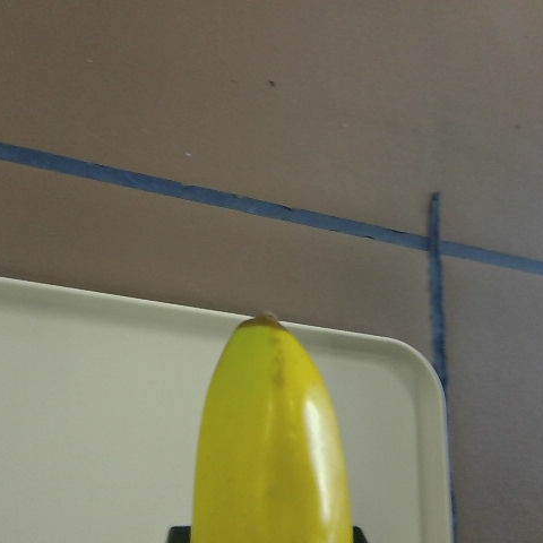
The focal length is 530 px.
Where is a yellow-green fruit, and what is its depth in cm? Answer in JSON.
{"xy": [272, 485], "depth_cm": 12.4}
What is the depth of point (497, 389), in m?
0.327
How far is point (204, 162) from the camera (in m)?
0.311
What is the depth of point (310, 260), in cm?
31.4
